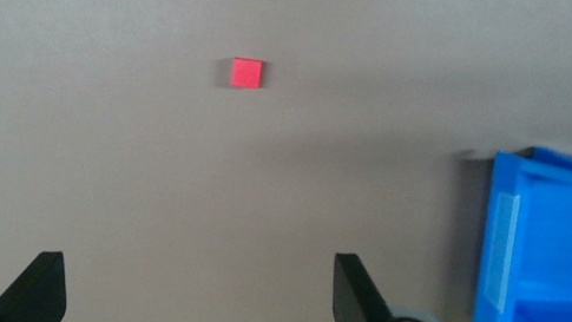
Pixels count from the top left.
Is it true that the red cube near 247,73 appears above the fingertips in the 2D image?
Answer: yes
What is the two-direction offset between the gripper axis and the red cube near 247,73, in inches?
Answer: right: 1.3 inches, up: 2.8 inches
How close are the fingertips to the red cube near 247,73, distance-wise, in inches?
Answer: 16.7 inches
